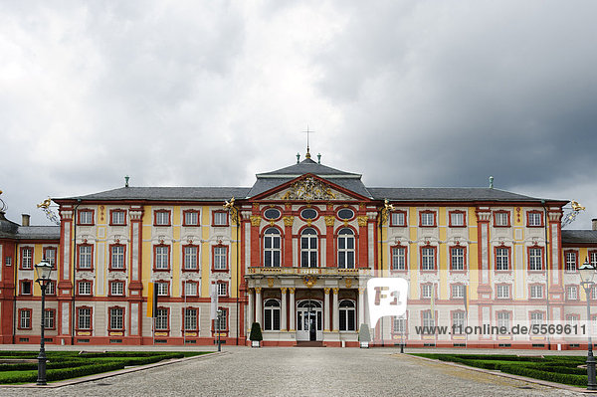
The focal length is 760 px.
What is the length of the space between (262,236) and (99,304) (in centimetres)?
1550

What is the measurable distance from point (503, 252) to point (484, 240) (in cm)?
212

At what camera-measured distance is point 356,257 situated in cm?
6675

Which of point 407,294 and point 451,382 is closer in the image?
point 451,382

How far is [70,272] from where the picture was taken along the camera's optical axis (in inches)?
2633

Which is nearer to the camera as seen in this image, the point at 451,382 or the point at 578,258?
the point at 451,382

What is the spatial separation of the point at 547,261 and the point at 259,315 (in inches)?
1033

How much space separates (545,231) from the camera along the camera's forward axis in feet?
223

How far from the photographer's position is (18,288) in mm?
67688

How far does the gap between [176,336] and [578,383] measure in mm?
45136

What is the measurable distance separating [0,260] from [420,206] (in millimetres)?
37826

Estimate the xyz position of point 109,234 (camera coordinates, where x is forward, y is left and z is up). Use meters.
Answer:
(67.50, 16.81, -3.19)

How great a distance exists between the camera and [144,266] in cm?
6738

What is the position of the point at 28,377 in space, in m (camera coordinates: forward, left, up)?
(26.50, 9.45, -6.27)

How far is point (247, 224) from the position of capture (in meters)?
67.2

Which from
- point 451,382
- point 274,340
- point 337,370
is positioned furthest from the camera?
point 274,340

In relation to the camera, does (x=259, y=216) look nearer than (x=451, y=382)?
No

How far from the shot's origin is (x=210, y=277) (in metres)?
67.4

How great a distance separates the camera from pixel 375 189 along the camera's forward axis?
7194 cm

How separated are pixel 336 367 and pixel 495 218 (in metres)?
37.0

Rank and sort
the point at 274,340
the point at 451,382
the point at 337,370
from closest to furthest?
the point at 451,382 < the point at 337,370 < the point at 274,340

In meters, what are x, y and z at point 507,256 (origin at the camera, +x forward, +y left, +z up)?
(67.88, -18.77, -5.17)

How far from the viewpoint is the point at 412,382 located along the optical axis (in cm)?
2828
